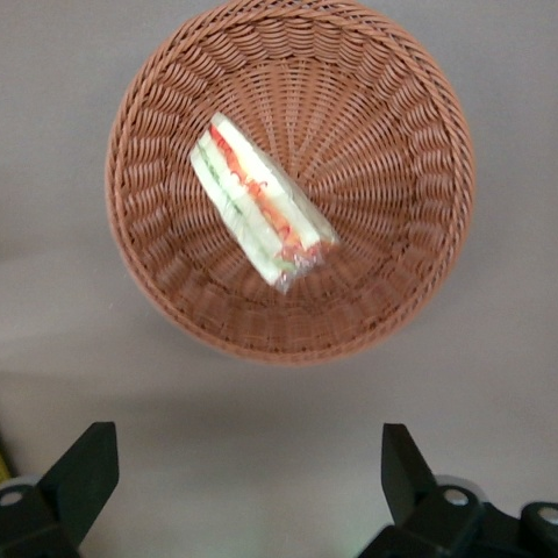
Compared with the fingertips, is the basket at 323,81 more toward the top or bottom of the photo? The basket at 323,81 is closer to the top edge than the fingertips.
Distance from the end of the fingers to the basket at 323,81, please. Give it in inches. About 11.9 inches from the basket at 323,81.
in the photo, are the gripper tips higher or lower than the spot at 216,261 In the photo, the gripper tips appear lower than the spot at 216,261.
